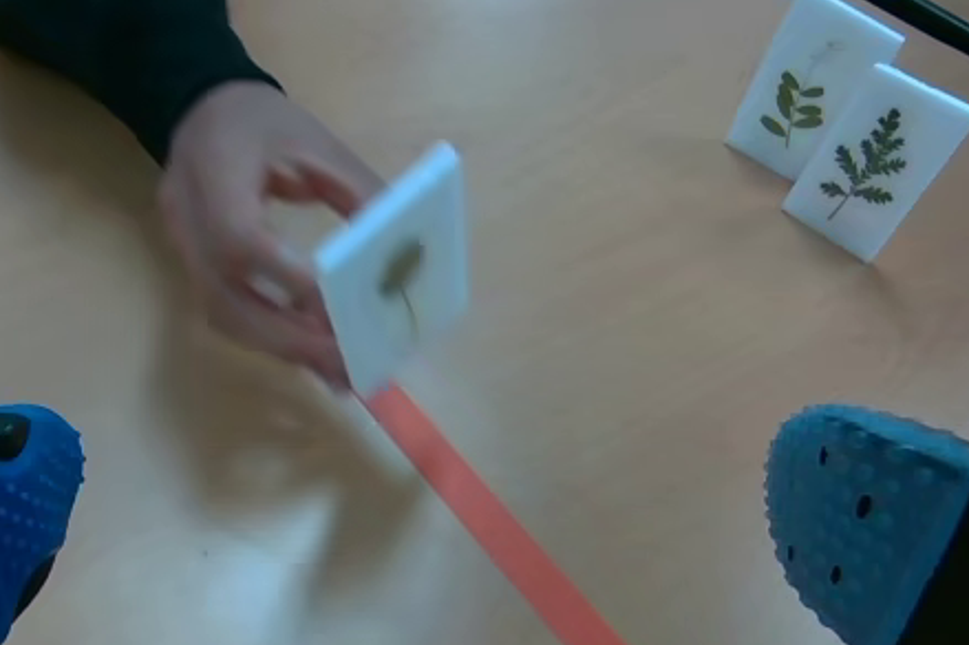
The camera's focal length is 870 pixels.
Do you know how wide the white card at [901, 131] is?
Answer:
5.4 cm.
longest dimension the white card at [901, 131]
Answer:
8.6 cm.
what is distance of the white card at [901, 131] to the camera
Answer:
42.2 cm.
